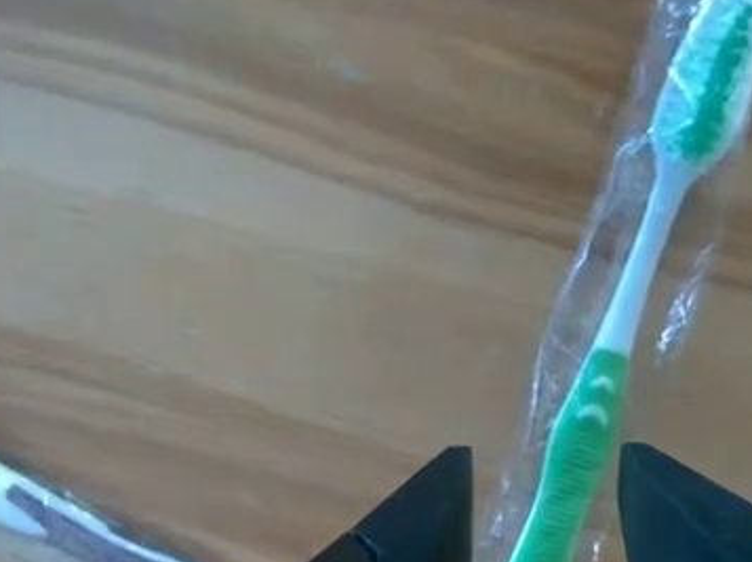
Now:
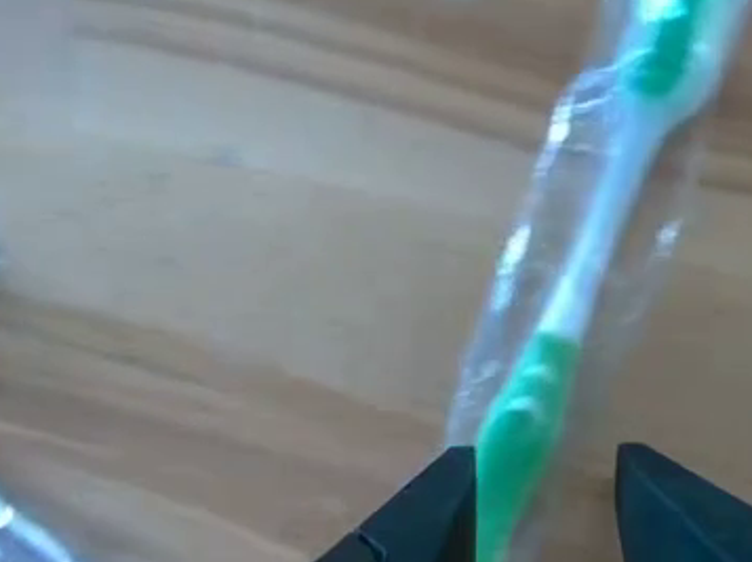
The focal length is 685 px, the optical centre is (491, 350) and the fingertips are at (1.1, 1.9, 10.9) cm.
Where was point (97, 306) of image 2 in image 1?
[25, 325]
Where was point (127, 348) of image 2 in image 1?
[59, 362]
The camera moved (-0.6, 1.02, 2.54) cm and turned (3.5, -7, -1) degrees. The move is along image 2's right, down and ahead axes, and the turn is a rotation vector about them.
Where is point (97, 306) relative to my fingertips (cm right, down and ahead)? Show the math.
Same point in image 1: (25, 325)
Lens distortion: small
Without the rotation = (25, 325) rotated by (-3.5, 7, 1) degrees = (139, 360)
Disparity in y = 360 − 306 = 54 px
Pixels from centre = 360 − 350 = 10 px
Depth = (focal length × move down − pixels from centre × move ahead) ÷ disparity = (685 × 1.02 − 10 × 2.54) ÷ 54 = (698.7 − 25.4) ÷ 54 = 673.3 ÷ 54 = 12.5 cm
Right of the camera = (x − centre x) × depth ÷ focal length = (97 − 491) × 12.5 ÷ 685 = -7.2 cm
Down from the camera = (y − centre y) × depth ÷ focal length = (306 − 350) × 12.5 ÷ 685 = -0.8 cm
Offset = (right, down, depth) − fingertips = (-7.2, -0.8, 12.5) − (1.1, 1.9, 10.9) = (-8.3, -2.7, 1.6) cm
Would the fingertips close on that exact spot? no
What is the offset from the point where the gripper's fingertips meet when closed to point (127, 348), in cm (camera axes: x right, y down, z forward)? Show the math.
Same point in image 1: (59, 362)
Lens distortion: small
Without the rotation = (59, 362) rotated by (-3.5, 7, 1) degrees = (167, 395)
Disparity in y = 395 − 348 = 47 px
Pixels from centre = 395 − 350 = 45 px
Depth = (focal length × move down − pixels from centre × move ahead) ÷ disparity = (685 × 1.02 − 45 × 2.54) ÷ 47 = (698.7 − 114.3) ÷ 47 = 584.4 ÷ 47 = 12.4 cm
Right of the camera = (x − centre x) × depth ÷ focal length = (127 − 491) × 12.4 ÷ 685 = -6.6 cm
Down from the camera = (y − centre y) × depth ÷ focal length = (348 − 350) × 12.4 ÷ 685 = 0.0 cm
Offset = (right, down, depth) − fingertips = (-6.6, 0.0, 12.4) − (1.1, 1.9, 10.9) = (-7.7, -1.9, 1.5) cm
Would the fingertips close on that exact spot? no
